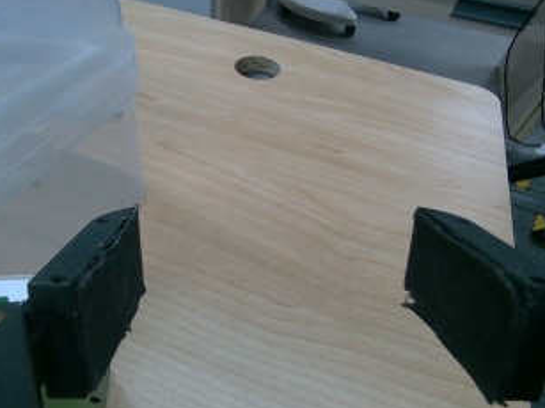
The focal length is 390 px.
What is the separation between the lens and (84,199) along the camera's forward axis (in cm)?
21.2

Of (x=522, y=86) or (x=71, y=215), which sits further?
(x=522, y=86)

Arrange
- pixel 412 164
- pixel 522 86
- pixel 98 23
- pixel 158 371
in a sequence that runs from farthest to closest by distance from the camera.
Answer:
pixel 522 86
pixel 412 164
pixel 158 371
pixel 98 23

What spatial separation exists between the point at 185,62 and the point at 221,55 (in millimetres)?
42

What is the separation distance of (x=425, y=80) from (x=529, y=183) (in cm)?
108.4

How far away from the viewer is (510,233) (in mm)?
298

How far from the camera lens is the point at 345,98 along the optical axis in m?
0.395

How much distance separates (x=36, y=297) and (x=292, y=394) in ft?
0.553

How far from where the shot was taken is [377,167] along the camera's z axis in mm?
329

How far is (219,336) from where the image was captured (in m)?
0.214

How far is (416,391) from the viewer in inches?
8.29

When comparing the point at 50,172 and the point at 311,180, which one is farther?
the point at 311,180

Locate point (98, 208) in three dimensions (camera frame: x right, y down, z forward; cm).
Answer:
(-10.7, 0.3, 22.8)

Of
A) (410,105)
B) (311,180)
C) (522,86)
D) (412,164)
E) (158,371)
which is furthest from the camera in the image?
(522,86)

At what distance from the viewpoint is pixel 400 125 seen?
375 mm

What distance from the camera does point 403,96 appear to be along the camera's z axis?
16.15 inches

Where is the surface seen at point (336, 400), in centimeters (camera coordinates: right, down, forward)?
(3.2, 10.1, 20.1)

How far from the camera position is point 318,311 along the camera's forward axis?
233mm

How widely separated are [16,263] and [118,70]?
0.353 ft

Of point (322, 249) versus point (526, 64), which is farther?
point (526, 64)

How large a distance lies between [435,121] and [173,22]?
12.82 inches

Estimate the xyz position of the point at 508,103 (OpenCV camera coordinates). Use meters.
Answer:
(0.877, -0.375, 1.512)

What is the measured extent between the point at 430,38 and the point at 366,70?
1.759 meters
